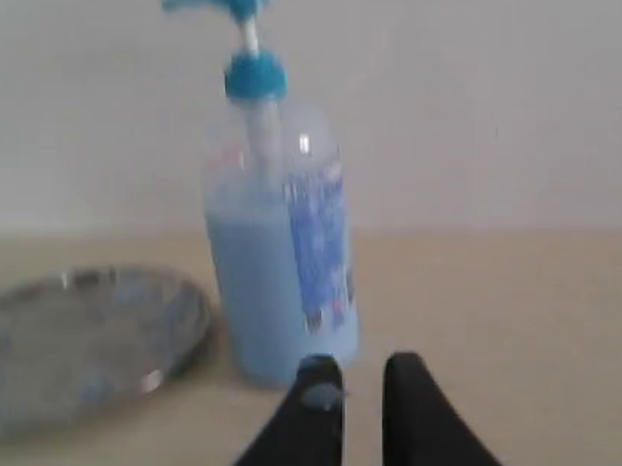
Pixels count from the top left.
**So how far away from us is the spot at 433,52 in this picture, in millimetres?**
567 mm.

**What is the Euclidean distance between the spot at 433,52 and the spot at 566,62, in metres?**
0.10 m.

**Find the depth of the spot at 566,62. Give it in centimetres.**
55 cm.

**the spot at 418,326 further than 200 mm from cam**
Yes.

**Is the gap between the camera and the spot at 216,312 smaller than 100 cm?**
Yes.

